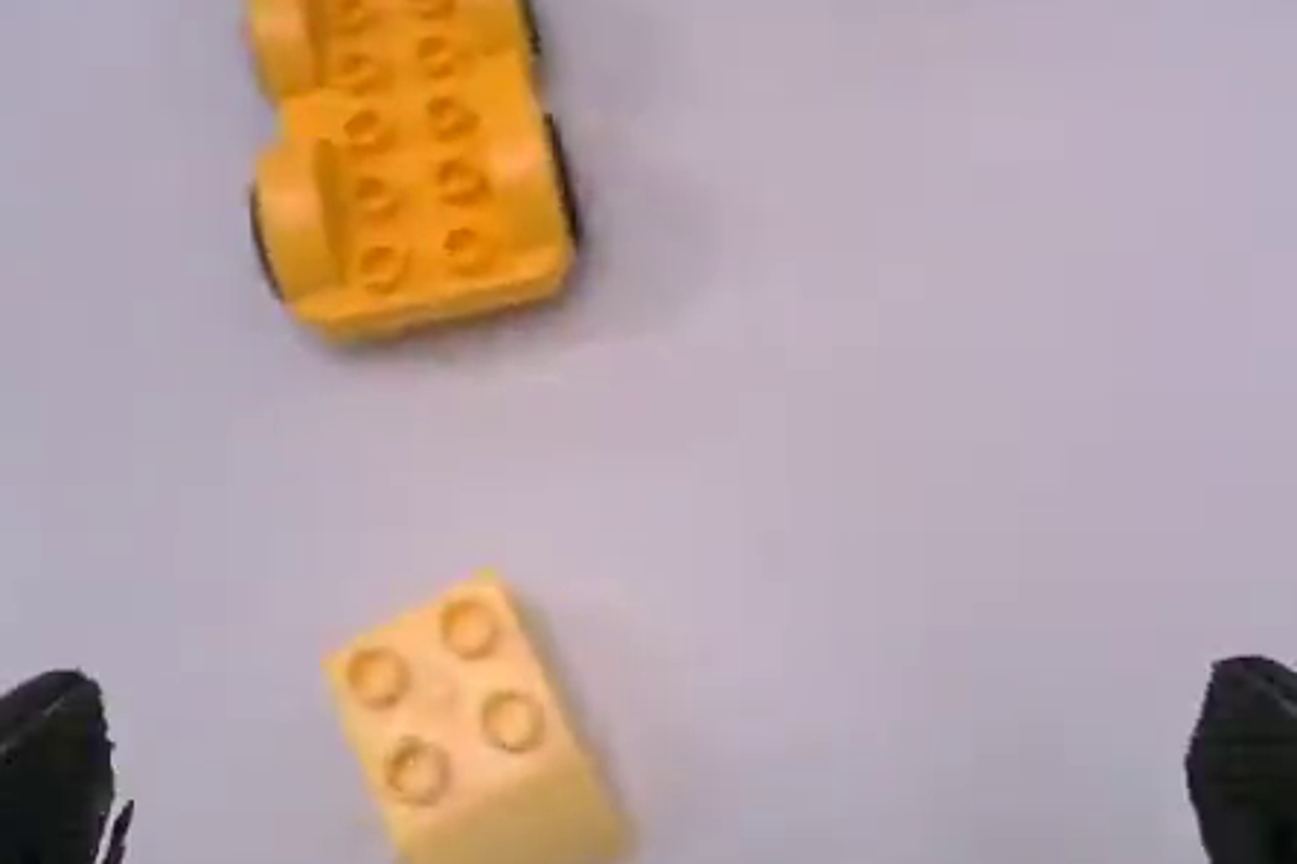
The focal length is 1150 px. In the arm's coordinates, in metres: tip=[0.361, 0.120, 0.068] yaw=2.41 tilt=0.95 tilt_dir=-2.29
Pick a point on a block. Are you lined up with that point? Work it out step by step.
Block: at (501, 810)
Where the gripper would land if it went straight down: (679, 832)
Offset right in the image: about -0.027 m
Offset up in the image: about 0.002 m
Image right, in the arm's axes = (cos(yaw), sin(yaw)) = (cos(2.41), sin(2.41)) = (-0.744, 0.668)
Image up, in the arm's axes = (-sin(yaw), cos(yaw)) = (-0.668, -0.744)
Move = offset right * image right + offset up * image up = -0.027 * (-0.744, 0.668) + 0.002 * (-0.668, -0.744) = (0.019, -0.020) m
Target = tip + move = (0.361, 0.120) + (0.019, -0.020) = (0.380, 0.100) m
Distance to move = sqrt(0.019^2 + (-0.020)^2) = 0.028 m
Lined up (within 0.02 m)? 0.028 >= 0.02, so no
